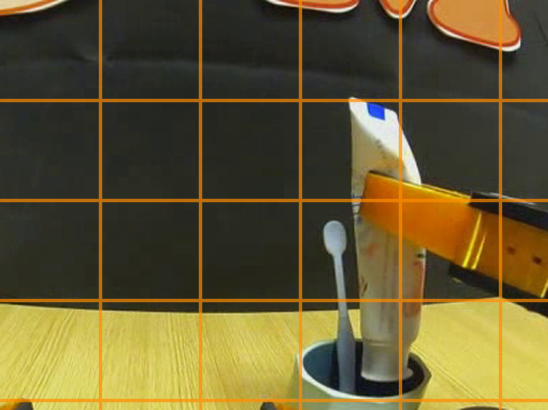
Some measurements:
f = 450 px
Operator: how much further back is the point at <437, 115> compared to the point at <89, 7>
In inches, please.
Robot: 5.2in.
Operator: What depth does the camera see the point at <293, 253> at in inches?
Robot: 22.0in.
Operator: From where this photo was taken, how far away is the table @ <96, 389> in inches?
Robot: 13.4in.
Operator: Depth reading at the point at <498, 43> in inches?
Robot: 21.2in.
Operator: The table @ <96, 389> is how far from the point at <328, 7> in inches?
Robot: 20.5in.
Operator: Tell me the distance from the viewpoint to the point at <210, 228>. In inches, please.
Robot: 20.6in.
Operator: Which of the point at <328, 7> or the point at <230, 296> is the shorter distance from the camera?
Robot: The point at <328, 7>.
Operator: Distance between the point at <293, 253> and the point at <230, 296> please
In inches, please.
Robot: 4.0in.
